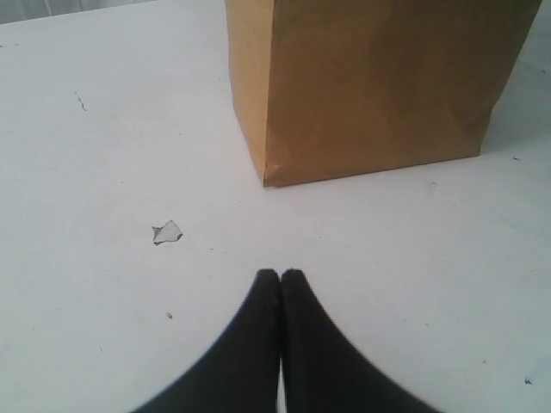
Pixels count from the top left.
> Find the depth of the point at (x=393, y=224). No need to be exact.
0.32 metres
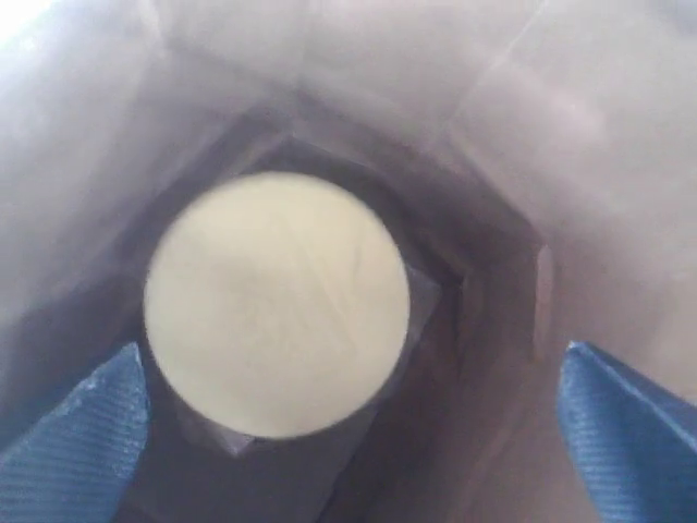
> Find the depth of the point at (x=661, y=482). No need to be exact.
0.08 metres
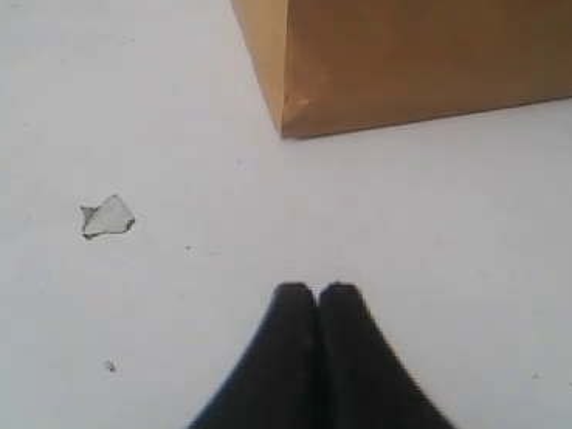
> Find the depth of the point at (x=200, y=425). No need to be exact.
0.08 metres
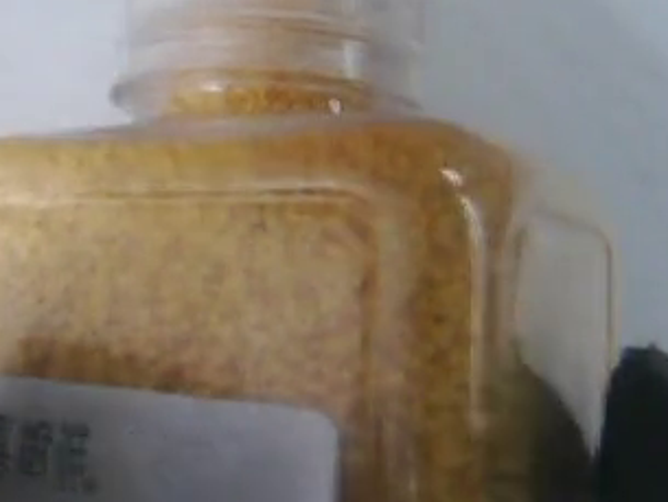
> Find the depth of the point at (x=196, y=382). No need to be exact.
0.10 metres
